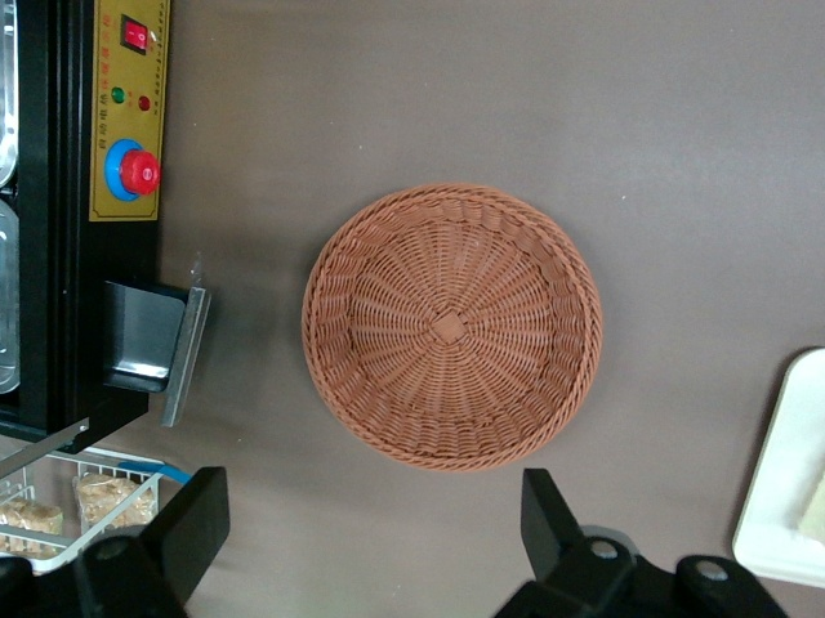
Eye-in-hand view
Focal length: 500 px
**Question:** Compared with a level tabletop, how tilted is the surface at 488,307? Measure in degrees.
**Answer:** 0

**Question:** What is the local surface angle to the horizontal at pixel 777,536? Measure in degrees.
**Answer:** 1

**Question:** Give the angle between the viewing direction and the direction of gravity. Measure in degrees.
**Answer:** 15

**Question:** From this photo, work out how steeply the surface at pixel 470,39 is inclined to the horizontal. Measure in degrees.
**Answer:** 0

